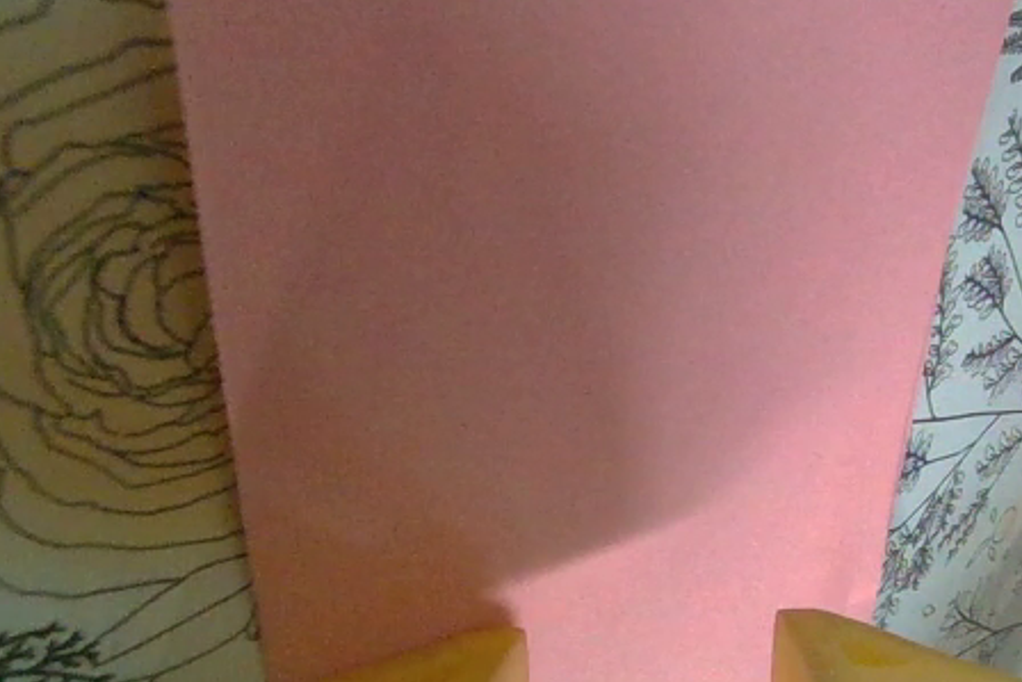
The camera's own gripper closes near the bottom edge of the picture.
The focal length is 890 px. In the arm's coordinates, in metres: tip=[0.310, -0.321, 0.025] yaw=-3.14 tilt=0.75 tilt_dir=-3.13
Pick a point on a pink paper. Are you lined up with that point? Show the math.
Pink paper: at (578, 229)
Where the gripper would land if lowered vertically: (594, 617)
Gap right in the picture ≈ -0.002 m
Gap up in the picture ≈ 0.046 m
Picture right, in the arm's axes = (cos(yaw), sin(yaw)) = (cos(-3.14), sin(-3.14)) = (-1.000, -0.002)
Picture up, in the arm's axes = (-sin(yaw), cos(yaw)) = (0.002, -1.000)
Move = gap right × picture right + gap up × picture up = -0.002 × (-1.000, -0.002) + 0.046 × (0.002, -1.000) = (0.002, -0.046) m
New position = tip + move = (0.310, -0.321) + (0.002, -0.046) = (0.312, -0.367) m
Length of the move = √(0.002² + (-0.046)²) = 0.046 m
Lined up (within 0.02 m)? 0.046 ≥ 0.02, so no
